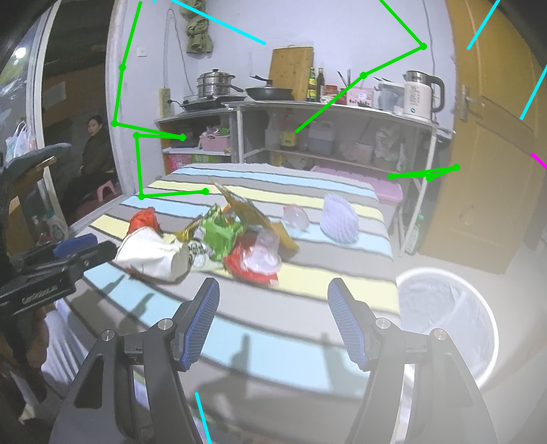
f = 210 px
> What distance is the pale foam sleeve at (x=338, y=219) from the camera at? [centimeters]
roughly 28.5 cm
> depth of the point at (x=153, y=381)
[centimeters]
roughly 4.4 cm
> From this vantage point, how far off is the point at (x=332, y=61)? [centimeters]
roughly 99.9 cm
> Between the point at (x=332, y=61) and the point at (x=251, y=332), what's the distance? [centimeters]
roughly 149.8 cm
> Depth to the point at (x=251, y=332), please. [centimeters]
roughly 18.5 cm
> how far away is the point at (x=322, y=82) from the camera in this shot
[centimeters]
roughly 108.1 cm
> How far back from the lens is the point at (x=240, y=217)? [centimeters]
roughly 28.1 cm
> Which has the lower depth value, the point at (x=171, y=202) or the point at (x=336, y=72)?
the point at (x=171, y=202)
